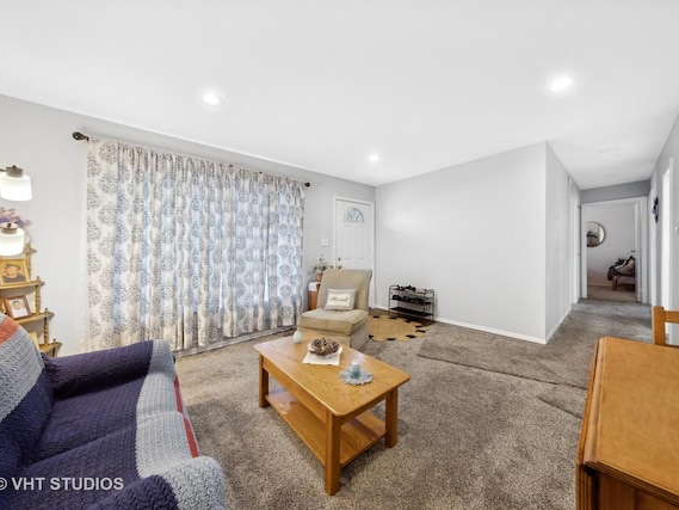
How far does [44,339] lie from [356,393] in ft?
8.78

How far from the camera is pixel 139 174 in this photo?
2.59 meters

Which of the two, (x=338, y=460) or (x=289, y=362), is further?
(x=289, y=362)

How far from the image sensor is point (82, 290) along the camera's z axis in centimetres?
237

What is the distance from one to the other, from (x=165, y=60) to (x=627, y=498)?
2722 millimetres

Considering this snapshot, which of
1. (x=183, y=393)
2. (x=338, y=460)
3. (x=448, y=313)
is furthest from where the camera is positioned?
(x=448, y=313)

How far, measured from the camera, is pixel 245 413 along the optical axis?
1821 mm

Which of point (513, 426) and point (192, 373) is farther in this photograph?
point (192, 373)

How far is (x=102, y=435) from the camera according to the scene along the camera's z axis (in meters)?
1.04

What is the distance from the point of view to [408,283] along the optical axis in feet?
14.9

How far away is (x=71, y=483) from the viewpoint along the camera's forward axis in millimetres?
798

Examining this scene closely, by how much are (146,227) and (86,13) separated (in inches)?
68.7

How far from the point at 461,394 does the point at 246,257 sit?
270cm

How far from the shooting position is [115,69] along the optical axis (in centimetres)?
182

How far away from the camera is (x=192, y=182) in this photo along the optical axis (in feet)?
9.55

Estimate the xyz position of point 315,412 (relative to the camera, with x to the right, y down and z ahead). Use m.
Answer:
(-0.13, 0.85, 1.41)

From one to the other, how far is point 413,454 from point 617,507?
121cm

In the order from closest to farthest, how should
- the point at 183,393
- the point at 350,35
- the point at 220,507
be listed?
the point at 220,507, the point at 350,35, the point at 183,393

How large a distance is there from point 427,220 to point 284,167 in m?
2.39

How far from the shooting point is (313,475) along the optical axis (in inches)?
53.0

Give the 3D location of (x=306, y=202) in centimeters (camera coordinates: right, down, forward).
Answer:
(-52, -80, 400)

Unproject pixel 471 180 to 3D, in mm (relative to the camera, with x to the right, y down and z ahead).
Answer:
(1857, -1037, 3709)

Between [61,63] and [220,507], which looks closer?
[220,507]
